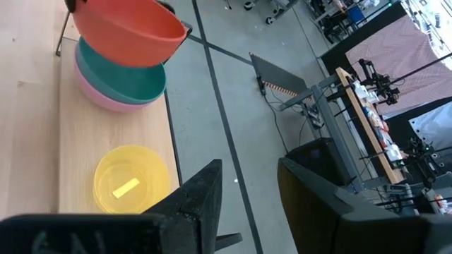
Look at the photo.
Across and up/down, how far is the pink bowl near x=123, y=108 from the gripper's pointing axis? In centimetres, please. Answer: Left by 18 cm / down by 4 cm
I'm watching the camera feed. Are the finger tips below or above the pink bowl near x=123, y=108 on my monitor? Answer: Below
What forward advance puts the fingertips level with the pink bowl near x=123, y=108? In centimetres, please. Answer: 27 cm
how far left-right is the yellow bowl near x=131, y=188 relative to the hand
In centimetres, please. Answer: Left by 17 cm
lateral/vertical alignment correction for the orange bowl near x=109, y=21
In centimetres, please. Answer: Left by 14 cm / up by 8 cm
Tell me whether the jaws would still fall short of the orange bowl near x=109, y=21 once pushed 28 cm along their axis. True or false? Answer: False
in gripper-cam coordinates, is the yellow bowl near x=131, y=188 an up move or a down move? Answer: Down
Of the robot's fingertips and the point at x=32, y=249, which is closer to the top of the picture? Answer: The robot's fingertips
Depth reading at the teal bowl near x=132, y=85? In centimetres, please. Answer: 43 cm
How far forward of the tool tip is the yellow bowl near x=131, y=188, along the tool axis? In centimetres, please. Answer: 23 cm
